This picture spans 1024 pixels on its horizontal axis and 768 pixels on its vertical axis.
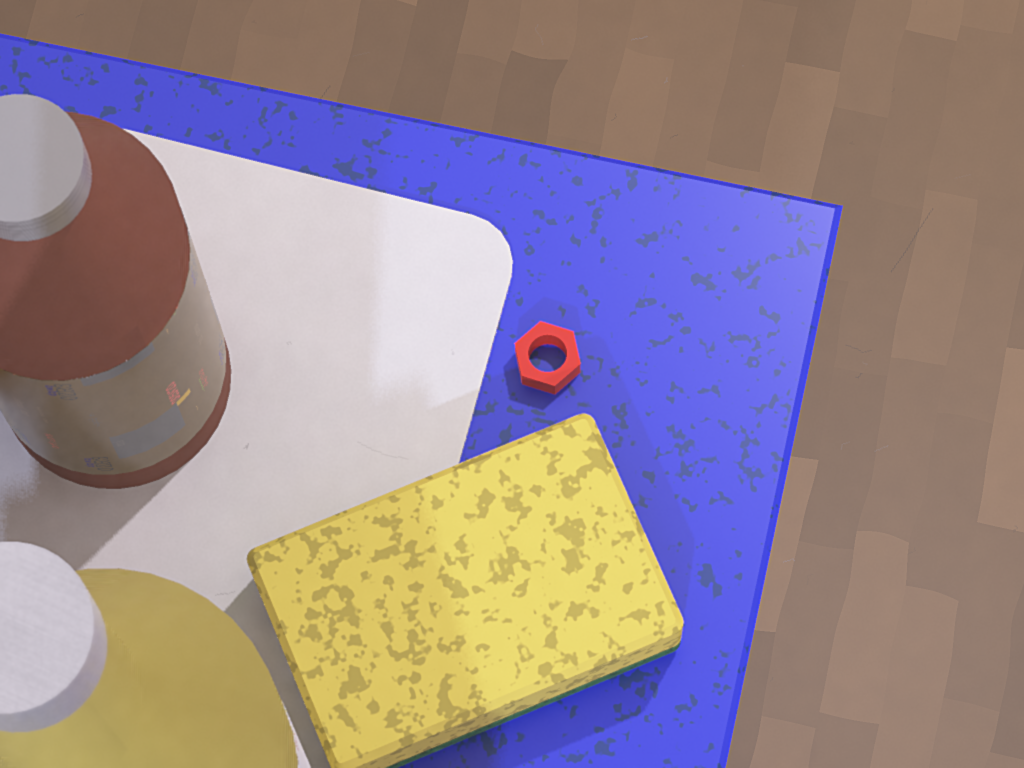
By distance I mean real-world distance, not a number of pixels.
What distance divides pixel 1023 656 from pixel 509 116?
376mm

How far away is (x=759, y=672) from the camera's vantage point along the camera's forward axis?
1617 millimetres

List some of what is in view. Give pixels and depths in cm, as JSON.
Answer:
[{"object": "sponge", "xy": [467, 598], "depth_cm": 85.2}]

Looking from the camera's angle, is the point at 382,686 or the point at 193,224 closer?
the point at 382,686

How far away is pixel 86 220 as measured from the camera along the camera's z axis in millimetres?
754

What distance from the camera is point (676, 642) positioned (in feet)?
2.83

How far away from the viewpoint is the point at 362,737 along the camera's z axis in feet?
2.76

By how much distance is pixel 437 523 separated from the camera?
85.8 centimetres

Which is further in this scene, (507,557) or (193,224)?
(193,224)

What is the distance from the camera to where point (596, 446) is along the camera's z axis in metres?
0.86

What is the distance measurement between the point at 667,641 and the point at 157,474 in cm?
14.3

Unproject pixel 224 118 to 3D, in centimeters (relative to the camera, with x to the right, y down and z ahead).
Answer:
(-7.9, -7.3, 92.1)

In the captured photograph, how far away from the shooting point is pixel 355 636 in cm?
85.0

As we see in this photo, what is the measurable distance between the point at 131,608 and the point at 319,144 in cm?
28.5

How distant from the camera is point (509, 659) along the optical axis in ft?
2.78

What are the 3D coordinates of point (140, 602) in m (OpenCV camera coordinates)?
(-0.074, 0.043, 0.663)

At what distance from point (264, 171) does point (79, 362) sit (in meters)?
0.15

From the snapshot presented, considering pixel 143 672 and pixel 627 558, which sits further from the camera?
pixel 627 558
